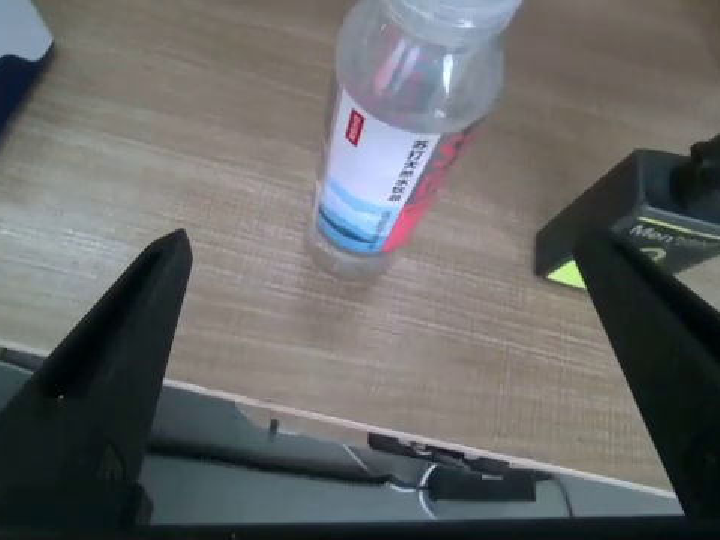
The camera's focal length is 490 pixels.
**Question:** Distance of the spot at pixel column 65, row 447 from the lens?
**Answer:** 2.6 inches

**Question:** depth of the spot at pixel column 366, row 167
**Answer:** 7.3 inches

**Question:** Which of the spot at pixel column 180, row 459 and the spot at pixel column 533, row 68 is the camera farther from?
**Answer:** the spot at pixel column 180, row 459

**Question:** Give me the depth of the spot at pixel column 594, row 68.
**Answer:** 15.9 inches

**Question:** From where the camera sits, does the spot at pixel column 119, row 323 lie nearer than the spot at pixel column 444, row 150?
**Answer:** yes

**Question:** Roughly how far is the spot at pixel column 594, row 68 from the spot at pixel column 533, row 68 in the actual scene?
**Answer:** 2.1 inches

**Question:** The spot at pixel column 119, row 323 from the spot at pixel column 366, row 167, distance?
**Answer:** 4.6 inches

**Question:** Give the 3D distance separating the spot at pixel column 65, row 447 and the spot at pixel column 444, row 150.
**Answer:** 5.8 inches

